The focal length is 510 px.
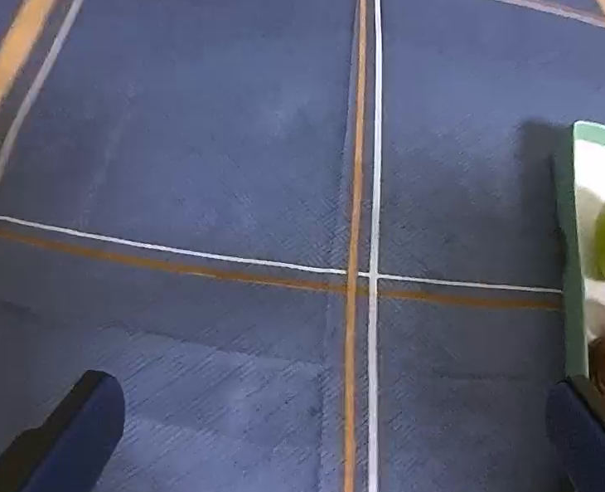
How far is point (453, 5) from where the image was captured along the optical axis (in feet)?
1.01

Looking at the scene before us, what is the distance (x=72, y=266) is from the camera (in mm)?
218

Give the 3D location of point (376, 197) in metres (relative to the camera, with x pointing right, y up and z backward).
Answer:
(0.036, 0.023, -0.242)

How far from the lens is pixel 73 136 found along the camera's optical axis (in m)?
0.25

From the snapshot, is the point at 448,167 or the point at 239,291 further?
the point at 448,167

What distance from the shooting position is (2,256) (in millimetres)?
218

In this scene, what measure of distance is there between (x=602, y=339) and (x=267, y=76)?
216 millimetres

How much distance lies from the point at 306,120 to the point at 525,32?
0.17 meters

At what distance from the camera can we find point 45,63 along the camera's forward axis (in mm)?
270

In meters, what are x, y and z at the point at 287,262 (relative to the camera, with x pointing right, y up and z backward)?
(-0.006, -0.007, -0.226)

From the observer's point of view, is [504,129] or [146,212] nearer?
[146,212]

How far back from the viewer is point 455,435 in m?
0.20

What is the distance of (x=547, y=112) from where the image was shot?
270mm

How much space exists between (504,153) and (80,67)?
0.814 feet

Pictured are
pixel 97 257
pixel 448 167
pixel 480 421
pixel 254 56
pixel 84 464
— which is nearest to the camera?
pixel 84 464

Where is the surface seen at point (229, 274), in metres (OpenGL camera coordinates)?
(-0.032, -0.012, -0.222)

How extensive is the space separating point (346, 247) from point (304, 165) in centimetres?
4.8

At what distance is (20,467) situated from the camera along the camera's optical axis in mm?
72

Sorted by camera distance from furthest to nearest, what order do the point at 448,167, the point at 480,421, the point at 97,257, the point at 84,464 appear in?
the point at 448,167 → the point at 97,257 → the point at 480,421 → the point at 84,464

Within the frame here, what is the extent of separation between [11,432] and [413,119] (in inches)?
9.88

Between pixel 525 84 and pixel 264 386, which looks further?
pixel 525 84

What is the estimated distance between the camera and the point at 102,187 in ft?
0.78

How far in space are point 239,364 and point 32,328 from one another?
96 mm
